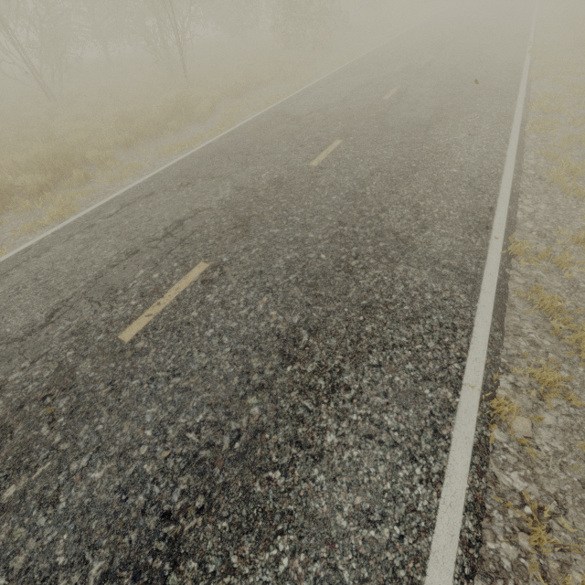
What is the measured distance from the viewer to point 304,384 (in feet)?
9.68

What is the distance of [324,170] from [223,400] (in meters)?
5.02

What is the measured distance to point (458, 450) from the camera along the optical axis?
8.23 feet

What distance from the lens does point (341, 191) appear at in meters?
5.46

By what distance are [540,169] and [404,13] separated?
31.5 meters

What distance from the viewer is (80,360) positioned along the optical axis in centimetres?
332

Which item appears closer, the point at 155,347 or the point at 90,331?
the point at 155,347

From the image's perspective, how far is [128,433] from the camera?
8.94 feet

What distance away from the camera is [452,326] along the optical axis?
3342 mm

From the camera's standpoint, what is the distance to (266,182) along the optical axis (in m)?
5.96

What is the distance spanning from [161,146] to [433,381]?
9.31 metres

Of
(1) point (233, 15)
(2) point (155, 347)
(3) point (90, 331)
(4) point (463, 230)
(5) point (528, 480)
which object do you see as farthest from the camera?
(1) point (233, 15)

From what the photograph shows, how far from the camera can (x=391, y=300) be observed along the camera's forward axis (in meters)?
3.63

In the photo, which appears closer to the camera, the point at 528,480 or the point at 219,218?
the point at 528,480

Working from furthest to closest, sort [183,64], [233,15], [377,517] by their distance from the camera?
[233,15]
[183,64]
[377,517]

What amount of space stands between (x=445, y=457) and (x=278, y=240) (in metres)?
3.39

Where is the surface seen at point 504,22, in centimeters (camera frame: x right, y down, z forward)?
(1298, -1656, 1794)

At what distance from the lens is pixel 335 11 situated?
19.4m

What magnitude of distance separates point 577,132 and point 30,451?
11460mm

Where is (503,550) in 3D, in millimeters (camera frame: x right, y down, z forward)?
(1550, 1900, 2152)

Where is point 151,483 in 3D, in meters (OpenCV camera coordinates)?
(-1.17, 1.59, 2.43)

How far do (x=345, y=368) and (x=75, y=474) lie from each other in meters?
2.59
